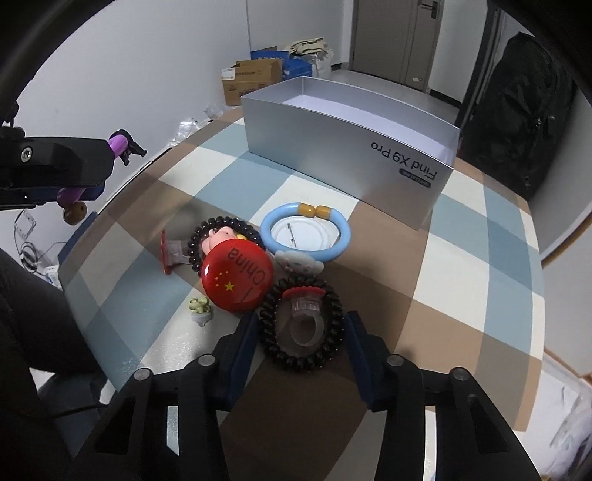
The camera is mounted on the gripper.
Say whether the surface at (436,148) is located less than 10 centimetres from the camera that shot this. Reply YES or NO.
NO
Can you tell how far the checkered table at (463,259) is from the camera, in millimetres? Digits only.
147
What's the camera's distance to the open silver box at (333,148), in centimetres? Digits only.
15.4
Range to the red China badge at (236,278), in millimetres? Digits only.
123
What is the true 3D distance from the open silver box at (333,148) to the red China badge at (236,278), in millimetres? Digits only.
114
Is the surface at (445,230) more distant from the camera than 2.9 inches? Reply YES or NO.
YES
